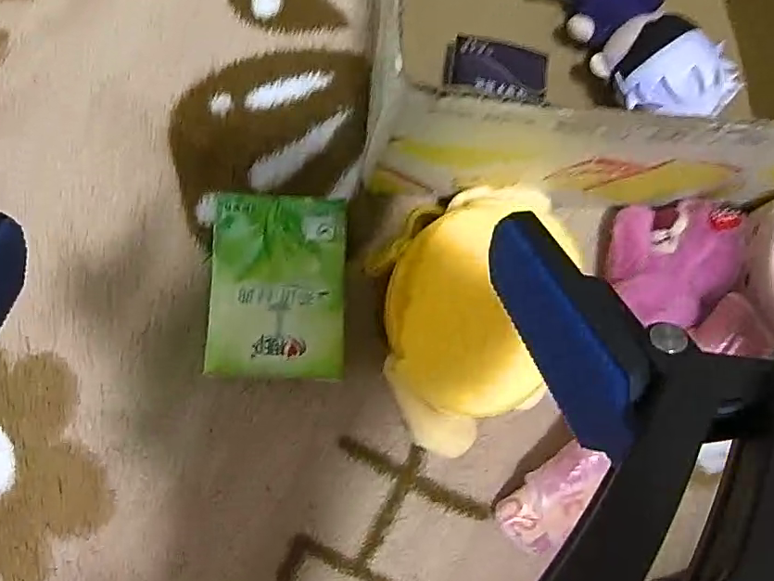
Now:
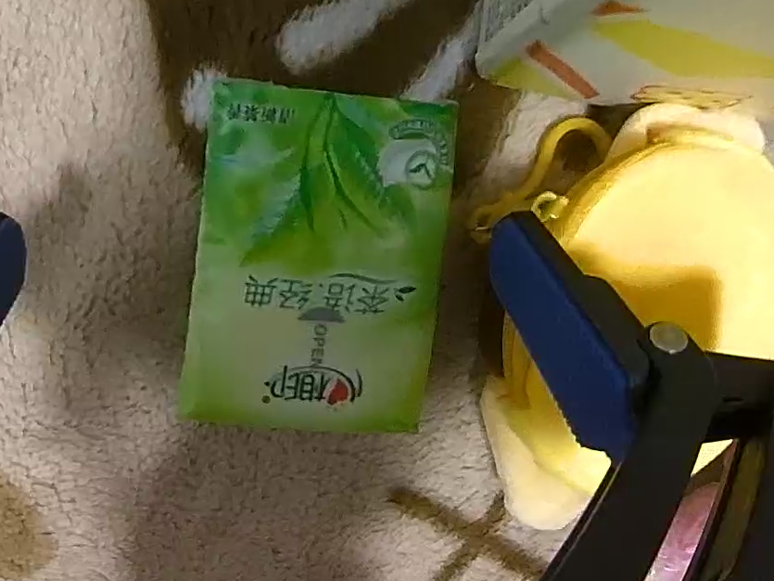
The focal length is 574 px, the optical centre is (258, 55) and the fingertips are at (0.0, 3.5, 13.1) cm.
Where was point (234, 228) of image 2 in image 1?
[230, 263]
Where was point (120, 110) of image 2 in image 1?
[160, 217]
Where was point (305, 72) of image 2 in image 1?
[265, 190]
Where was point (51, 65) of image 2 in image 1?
[114, 192]
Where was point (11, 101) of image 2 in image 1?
[90, 214]
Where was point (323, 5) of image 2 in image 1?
[273, 153]
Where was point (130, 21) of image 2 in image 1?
[163, 166]
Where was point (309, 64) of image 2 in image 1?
[266, 186]
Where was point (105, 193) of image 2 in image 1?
[153, 264]
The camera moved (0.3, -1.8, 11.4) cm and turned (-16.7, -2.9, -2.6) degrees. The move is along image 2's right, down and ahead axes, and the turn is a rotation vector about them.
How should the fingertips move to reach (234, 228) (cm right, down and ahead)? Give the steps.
In image 1: (230, 263)
Lens distortion: too large to triangulate
Depth ≈ 10.9 cm
Right of the camera = (x − centre x) × depth ÷ focal length = (234 − 258) × 10.9 ÷ 574 = -0.5 cm
Down from the camera = (y − centre y) × depth ÷ focal length = (228 − 55) × 10.9 ÷ 574 = 3.3 cm
Offset = (right, down, depth) − fingertips = (-0.5, 3.3, 10.9) − (0.0, 3.5, 13.1) = (-0.5, -0.2, -2.2) cm
Is that point where the fingertips would close? yes
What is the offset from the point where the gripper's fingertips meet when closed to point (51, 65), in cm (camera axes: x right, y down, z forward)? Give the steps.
In image 1: (114, 192)
Lens distortion: small
With the camera's turn undone = (114, 192) rotated by (16.7, 2.9, 2.6) degrees = (146, 16)
Parallax in x = 146 − 51 = 95 px
Pixels from centre = 146 − 258 = -112 px
Depth = (focal length × move right − pixels from centre × move ahead) ÷ parallax = (574 × 0.3 − (-112) × 11.4) ÷ 95 = (172.2 − (-1276.8)) ÷ 95 = 1449 ÷ 95 = 15.3 cm
Right of the camera ≈ -5.8 cm
Down from the camera ≈ 0.3 cm
Offset = (right, down, depth) − fingertips = (-5.8, 0.3, 15.3) − (0.0, 3.5, 13.1) = (-5.8, -3.2, 2.2) cm
Is that point where the fingertips would close? no
